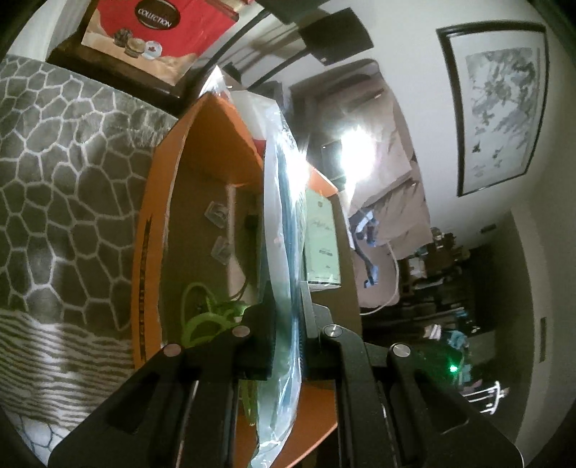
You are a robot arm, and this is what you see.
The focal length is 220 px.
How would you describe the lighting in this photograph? The lighting is uneven, with a bright glare in the background and darker areas around the gripper and along the right side.
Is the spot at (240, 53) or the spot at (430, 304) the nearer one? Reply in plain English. Looks like the spot at (240, 53).
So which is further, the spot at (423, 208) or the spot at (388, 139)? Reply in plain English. The spot at (423, 208), I'd say.
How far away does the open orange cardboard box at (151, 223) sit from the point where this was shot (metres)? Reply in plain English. Close to 0.124 meters.
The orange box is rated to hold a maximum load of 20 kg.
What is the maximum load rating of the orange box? 20 kg
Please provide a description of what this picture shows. A wide-angle view shows a dark gripper at a long, shiny white and pale blue packet above an open orange box containing a green cable and other small items, with a patterned grey surface to the left and a cluttered room beyond.
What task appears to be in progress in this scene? The gripper appears to be moving a thin packet into or out of an open box.
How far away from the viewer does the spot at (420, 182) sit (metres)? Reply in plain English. Approximately 1.250 meters.
